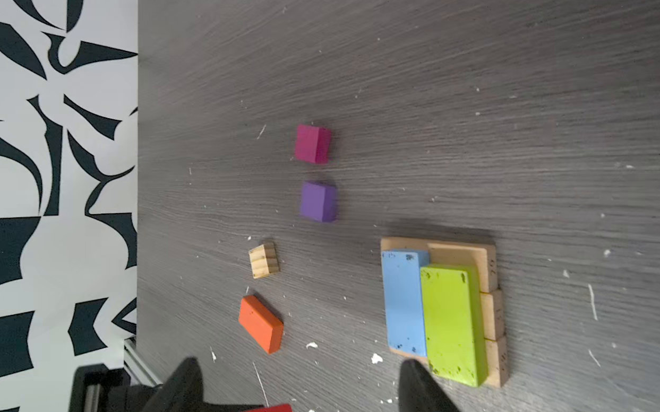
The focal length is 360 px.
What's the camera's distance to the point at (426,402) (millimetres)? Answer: Approximately 79 millimetres
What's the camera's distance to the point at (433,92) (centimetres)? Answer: Approximately 25.2 centimetres
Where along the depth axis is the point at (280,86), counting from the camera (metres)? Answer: Approximately 0.368 metres
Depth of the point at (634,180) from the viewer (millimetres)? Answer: Approximately 185 millimetres
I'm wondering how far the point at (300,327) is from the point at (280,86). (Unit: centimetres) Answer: Approximately 23.2 centimetres
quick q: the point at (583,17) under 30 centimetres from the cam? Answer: Yes
